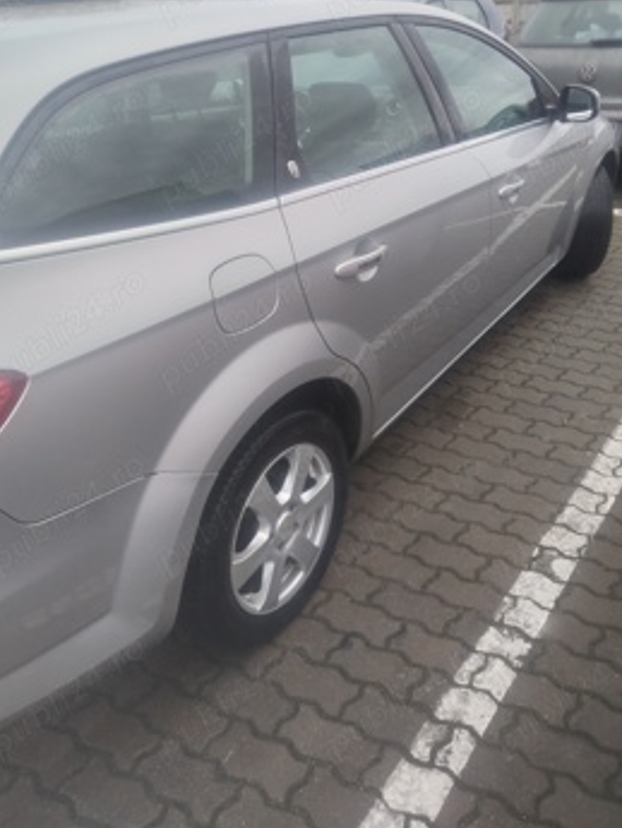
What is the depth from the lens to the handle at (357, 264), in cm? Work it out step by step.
Opposite edges: (334, 274), (386, 253)
Real span parallel to the image plane ≈ 13.3 cm
Span in the image = √((386 - 334)² + (274 - 253)²) = 56 px
Focal length ≈ 720 px
Distance = focal length × real span / span in the image = 720 × 13.3 / 56 = 171.0 cm
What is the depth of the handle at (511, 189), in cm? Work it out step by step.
Opposite edges: (498, 196), (524, 183)
Real span parallel to the image plane ≈ 10.1 cm
Span in the image = √((524 - 498)² + (196 - 183)²) = 29 px
Distance = focal length × real span / span in the image = 720 × 10.1 / 29 = 250.8 cm
